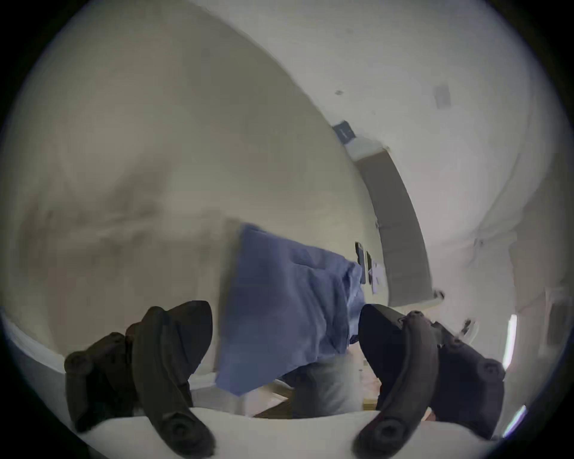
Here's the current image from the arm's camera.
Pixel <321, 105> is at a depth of 90.6 cm.
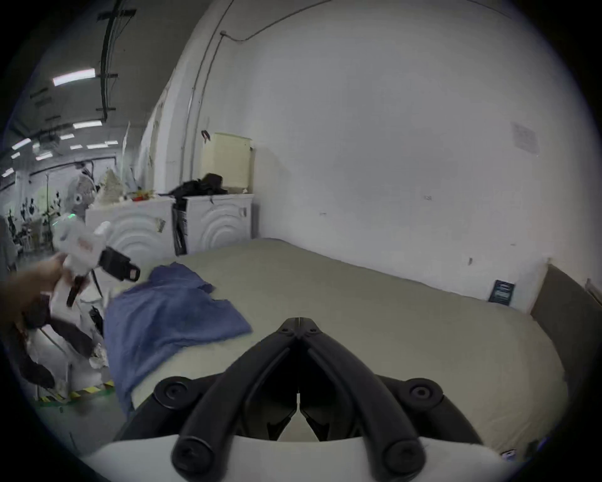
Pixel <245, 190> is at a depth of 144.6 cm.
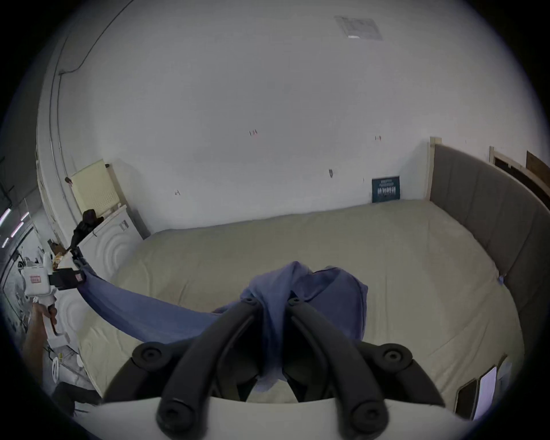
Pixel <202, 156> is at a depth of 81.5 cm.
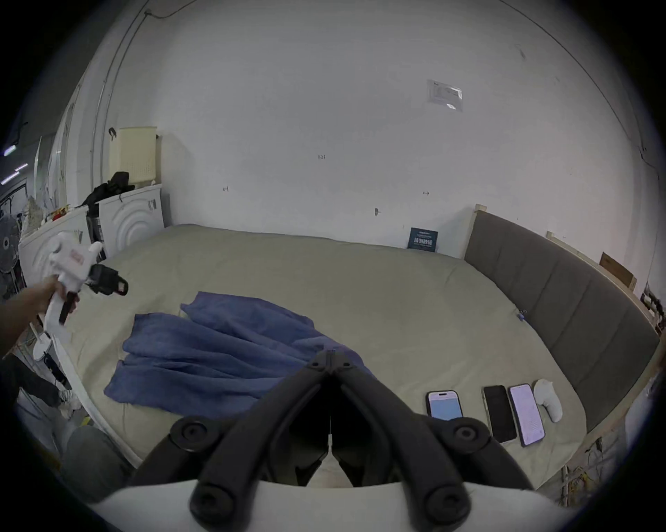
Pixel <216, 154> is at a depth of 101.3 cm.
